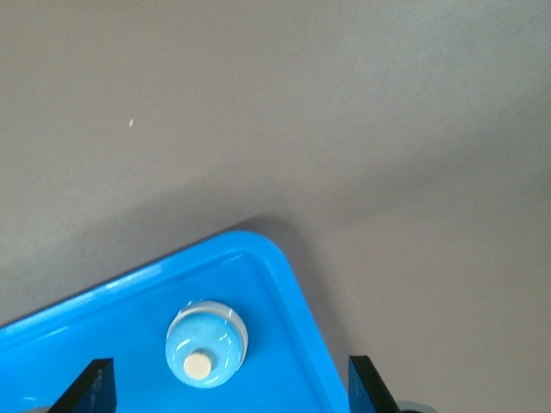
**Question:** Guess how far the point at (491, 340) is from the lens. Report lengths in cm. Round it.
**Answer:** 31

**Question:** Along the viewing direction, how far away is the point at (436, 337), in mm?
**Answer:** 315

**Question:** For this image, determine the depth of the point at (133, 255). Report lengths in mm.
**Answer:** 313

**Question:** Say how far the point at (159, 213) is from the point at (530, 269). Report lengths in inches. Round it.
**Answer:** 11

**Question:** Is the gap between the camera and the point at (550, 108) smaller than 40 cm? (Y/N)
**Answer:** Y

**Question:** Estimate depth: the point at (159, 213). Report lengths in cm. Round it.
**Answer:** 31

